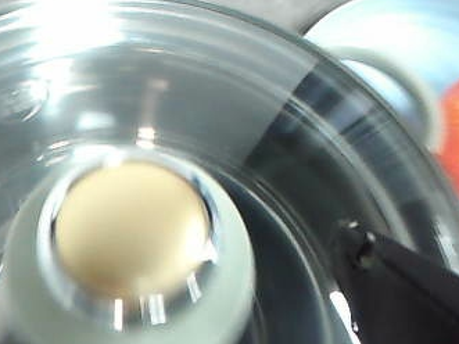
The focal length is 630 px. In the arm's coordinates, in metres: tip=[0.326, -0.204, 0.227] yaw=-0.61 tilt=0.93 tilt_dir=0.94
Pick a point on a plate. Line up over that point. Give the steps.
Plate: at (448, 35)
Spot straight below the gripper: (148, 270)
Gap right in the picture ≈ 0.205 m
Gap up in the picture ≈ 0.224 m
Picture right, in the arm's axes = (cos(yaw), sin(yaw)) = (cos(-0.61), sin(-0.61)) = (0.820, -0.573)
Picture up, in the arm's axes = (-sin(yaw), cos(yaw)) = (0.573, 0.820)
Move = gap right × picture right + gap up × picture up = 0.205 × (0.820, -0.573) + 0.224 × (0.573, 0.820) = (0.296, 0.066) m
Goal = tip + move = (0.326, -0.204) + (0.296, 0.066) = (0.622, -0.138) m
Length of the move = √(0.296² + 0.066²) = 0.303 m
Already lined up (within 0.02 m)? 0.303 ≥ 0.02, so no
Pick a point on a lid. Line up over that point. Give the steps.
Lid: at (149, 158)
Spot straight below the gripper: (148, 270)
Gap right in the picture ≈ 0.000 m
Gap up in the picture ≈ 0.030 m
Picture right, in the arm's axes = (cos(yaw), sin(yaw)) = (cos(-0.61), sin(-0.61)) = (0.820, -0.573)
Picture up, in the arm's axes = (-sin(yaw), cos(yaw)) = (0.573, 0.820)
Move = gap right × picture right + gap up × picture up = 0.000 × (0.820, -0.573) + 0.030 × (0.573, 0.820) = (0.017, 0.025) m
Goal = tip + move = (0.326, -0.204) + (0.017, 0.025) = (0.343, -0.179) m
Length of the move = √(0.017² + 0.025²) = 0.030 m
Already lined up (within 0.02 m)? 0.030 ≥ 0.02, so no
